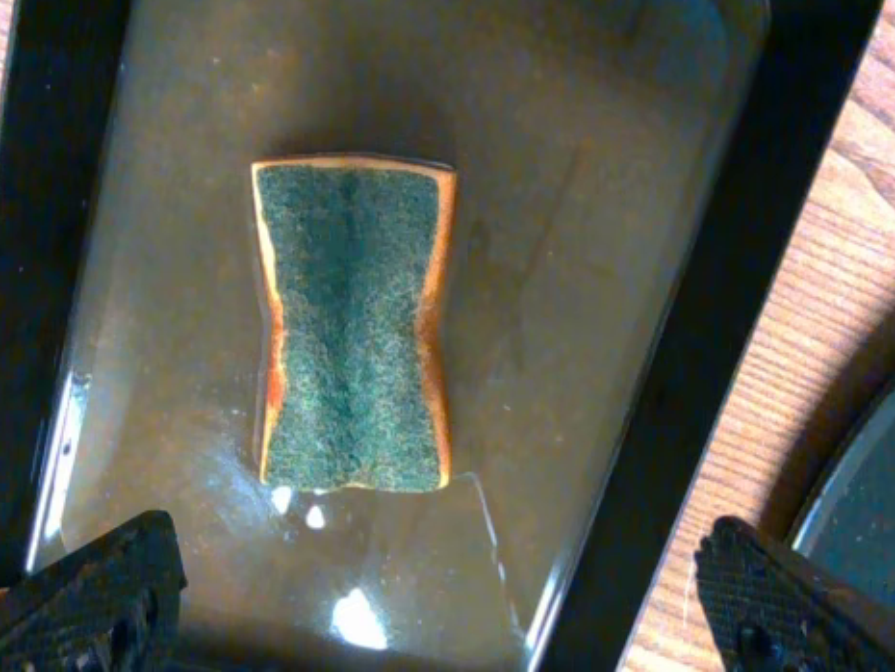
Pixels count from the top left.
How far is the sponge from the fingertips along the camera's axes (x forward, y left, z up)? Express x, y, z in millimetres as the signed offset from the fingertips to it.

(67, 22, 64)

